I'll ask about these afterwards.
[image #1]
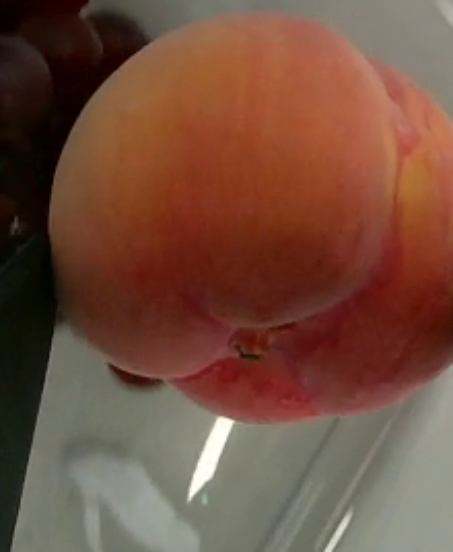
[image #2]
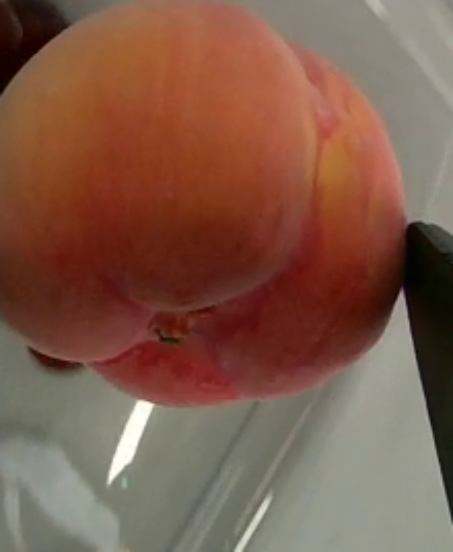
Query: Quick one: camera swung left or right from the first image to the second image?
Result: Right
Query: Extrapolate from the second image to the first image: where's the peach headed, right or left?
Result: Right
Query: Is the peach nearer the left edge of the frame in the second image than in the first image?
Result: Yes
